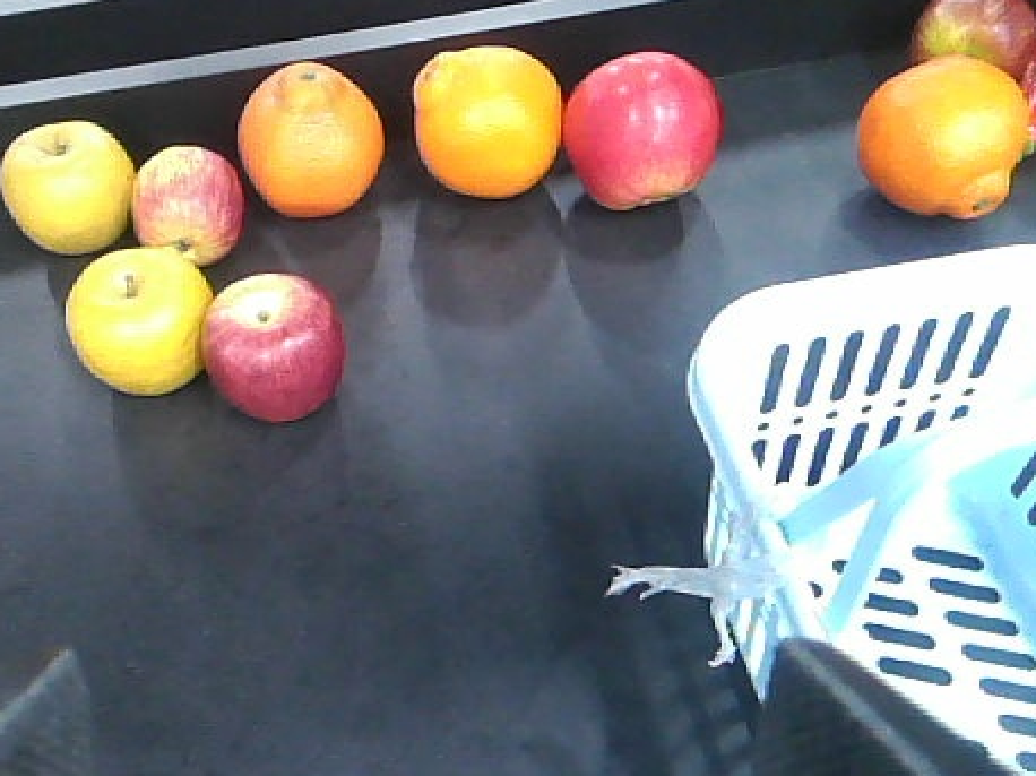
nearer item, the apple at (274, 349) vs the basket at (942, 435) = basket
object width the apple at (274, 349) (metres) = 0.08
